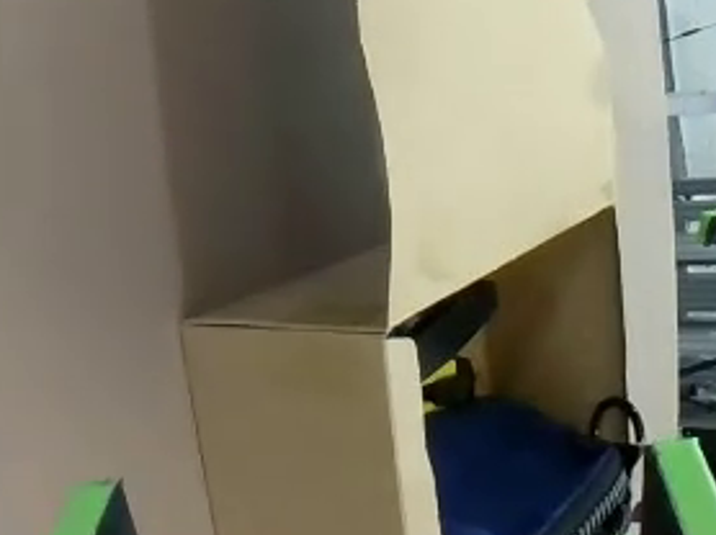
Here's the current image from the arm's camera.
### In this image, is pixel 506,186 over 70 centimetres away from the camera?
nope

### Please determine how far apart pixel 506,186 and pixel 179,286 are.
around 12.3 centimetres

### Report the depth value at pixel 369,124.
around 42.1 centimetres

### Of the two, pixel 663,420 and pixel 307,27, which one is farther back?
pixel 663,420

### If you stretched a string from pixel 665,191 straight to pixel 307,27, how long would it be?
around 60.7 centimetres

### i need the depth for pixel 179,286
around 31.8 centimetres

